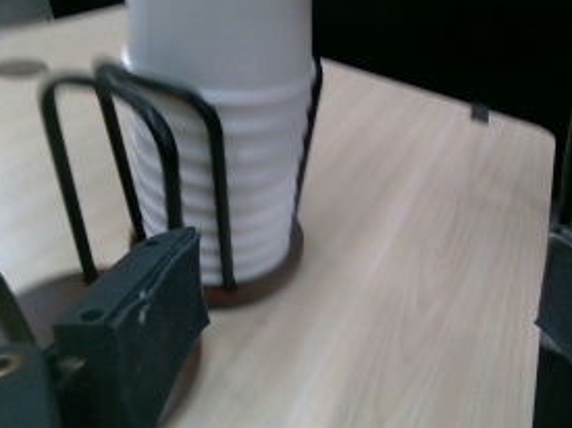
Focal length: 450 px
Is it the case that the point at 9,194 lies farther from the camera than the point at 271,161? Answer: Yes
Camera distance of the point at 1,3? Answer: Estimated at 150.9 cm.
Is the point at 529,360 nearer than 39 cm to the camera or not? Answer: Yes
The point at 310,424 and the point at 469,233: distance? Answer: Close to 19.7 cm.
The point at 310,424 — depth? Answer: The point at 310,424 sits about 21.2 cm away.
